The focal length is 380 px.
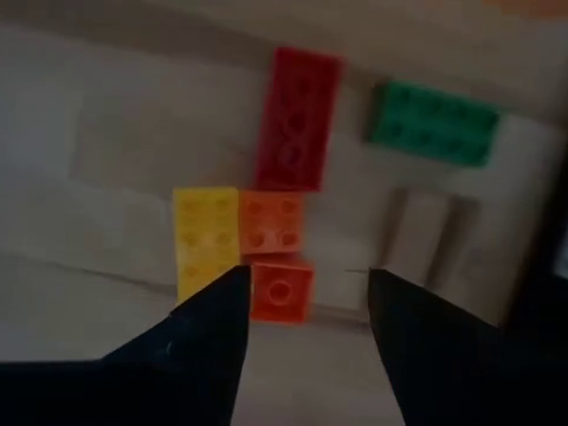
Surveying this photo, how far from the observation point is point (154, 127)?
0.640 feet

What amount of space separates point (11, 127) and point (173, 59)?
8.7cm

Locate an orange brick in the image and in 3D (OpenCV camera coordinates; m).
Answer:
(279, 291), at (-0.002, 0.041, 0.198)

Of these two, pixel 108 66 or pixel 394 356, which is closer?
pixel 394 356

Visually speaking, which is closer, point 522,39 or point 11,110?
point 11,110

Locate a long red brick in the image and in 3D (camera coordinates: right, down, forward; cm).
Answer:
(297, 118), at (0.6, -4.5, 18.4)

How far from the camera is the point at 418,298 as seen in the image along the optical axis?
0.084m

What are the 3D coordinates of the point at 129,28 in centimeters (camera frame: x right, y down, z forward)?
(-7.6, -9.0, 18.5)

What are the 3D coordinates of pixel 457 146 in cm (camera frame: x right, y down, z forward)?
(9.0, -3.5, 20.0)

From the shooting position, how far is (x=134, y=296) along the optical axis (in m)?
0.210

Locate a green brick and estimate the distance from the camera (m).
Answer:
(436, 123), 0.195 m

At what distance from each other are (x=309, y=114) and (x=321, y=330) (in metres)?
0.126

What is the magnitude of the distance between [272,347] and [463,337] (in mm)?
175

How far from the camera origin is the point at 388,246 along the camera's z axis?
0.705 ft

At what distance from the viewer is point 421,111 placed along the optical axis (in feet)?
0.634

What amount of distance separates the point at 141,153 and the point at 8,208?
74mm

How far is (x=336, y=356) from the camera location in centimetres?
23.3

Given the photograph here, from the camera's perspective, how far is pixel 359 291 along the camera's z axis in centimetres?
22.8

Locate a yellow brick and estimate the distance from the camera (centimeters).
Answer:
[205,240], 18.9 centimeters

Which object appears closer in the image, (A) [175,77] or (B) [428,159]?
(A) [175,77]

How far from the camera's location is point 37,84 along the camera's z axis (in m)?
0.184
